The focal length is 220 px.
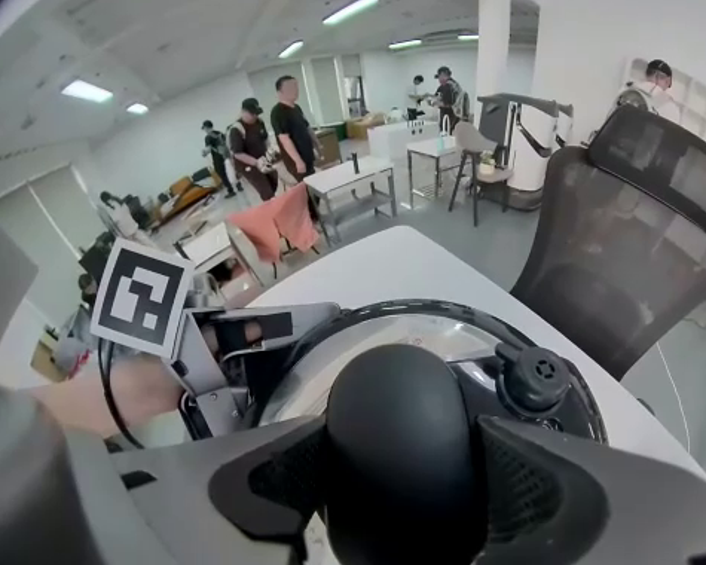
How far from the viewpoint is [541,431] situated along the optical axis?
54 millimetres

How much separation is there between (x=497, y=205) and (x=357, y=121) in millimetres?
4506

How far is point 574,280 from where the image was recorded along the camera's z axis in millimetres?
423

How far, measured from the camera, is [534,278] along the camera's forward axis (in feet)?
1.713

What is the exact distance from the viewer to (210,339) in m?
0.160

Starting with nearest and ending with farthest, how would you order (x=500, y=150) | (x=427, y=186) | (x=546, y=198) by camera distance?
(x=546, y=198), (x=500, y=150), (x=427, y=186)

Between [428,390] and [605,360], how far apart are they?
75.3 centimetres

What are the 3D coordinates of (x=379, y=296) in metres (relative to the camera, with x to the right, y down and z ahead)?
(0.056, 0.030, 0.478)

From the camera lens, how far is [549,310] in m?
0.500

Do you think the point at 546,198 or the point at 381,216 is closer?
the point at 546,198

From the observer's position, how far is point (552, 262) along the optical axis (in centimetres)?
46.7

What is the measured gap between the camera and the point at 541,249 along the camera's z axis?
483 mm

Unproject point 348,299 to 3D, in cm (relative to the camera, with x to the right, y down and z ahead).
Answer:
(-1.0, 3.7, 49.4)

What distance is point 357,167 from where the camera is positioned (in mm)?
1829

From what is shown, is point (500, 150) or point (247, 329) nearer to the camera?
point (247, 329)

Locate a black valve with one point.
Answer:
(535, 378)

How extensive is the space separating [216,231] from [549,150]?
115.57 inches

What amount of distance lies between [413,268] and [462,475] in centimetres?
46.6
